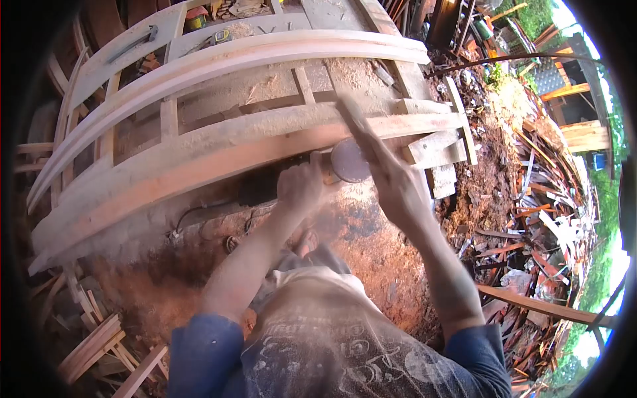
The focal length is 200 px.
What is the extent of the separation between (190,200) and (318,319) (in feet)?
1.17

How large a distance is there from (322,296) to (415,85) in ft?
2.35

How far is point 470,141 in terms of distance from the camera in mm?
566

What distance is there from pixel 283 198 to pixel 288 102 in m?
0.62

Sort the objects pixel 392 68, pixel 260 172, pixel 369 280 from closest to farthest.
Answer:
1. pixel 260 172
2. pixel 392 68
3. pixel 369 280

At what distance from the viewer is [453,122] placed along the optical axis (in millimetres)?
499

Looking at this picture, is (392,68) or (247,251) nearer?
(247,251)

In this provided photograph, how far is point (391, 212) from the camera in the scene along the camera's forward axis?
29.2 centimetres

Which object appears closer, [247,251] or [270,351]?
[270,351]

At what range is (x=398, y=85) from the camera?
0.59m

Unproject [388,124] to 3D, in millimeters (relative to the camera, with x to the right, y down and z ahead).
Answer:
(143, -181, 416)

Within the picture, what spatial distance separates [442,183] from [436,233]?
0.43 metres

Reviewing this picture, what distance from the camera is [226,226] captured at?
1.16 meters

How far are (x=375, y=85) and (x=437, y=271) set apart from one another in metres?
0.58

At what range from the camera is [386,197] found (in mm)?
293

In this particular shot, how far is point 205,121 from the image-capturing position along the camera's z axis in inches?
29.56

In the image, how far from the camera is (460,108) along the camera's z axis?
55.6cm

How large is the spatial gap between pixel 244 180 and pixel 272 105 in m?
0.56

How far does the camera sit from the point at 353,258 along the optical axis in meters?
1.40

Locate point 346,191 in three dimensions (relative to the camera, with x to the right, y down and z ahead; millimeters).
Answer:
(152, -94, 1391)

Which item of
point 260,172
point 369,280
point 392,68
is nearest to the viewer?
point 260,172

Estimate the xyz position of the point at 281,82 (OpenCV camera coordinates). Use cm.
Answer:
(-31.0, -88.6, 125.4)
